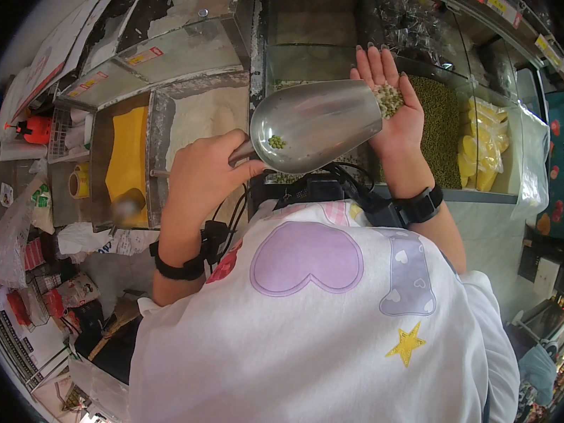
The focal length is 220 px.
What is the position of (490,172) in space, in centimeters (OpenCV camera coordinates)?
(68.1, -13.2, 45.2)

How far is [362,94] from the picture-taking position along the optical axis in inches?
8.42

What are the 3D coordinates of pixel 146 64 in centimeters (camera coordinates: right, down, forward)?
(-32.0, -34.2, 34.3)

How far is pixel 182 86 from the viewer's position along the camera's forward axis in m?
0.484

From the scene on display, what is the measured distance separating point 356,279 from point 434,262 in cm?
7.3

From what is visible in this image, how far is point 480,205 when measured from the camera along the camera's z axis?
40.87 inches

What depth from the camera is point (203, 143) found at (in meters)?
0.201

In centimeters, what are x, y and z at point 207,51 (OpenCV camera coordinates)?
(-16.7, -34.7, 35.5)

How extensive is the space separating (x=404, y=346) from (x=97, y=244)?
1.581 metres

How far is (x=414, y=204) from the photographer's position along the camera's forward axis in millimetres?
221

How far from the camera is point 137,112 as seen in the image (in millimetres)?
599

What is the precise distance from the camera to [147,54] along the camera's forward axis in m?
0.307

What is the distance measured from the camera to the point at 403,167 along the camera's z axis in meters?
0.225

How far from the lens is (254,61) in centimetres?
38.4
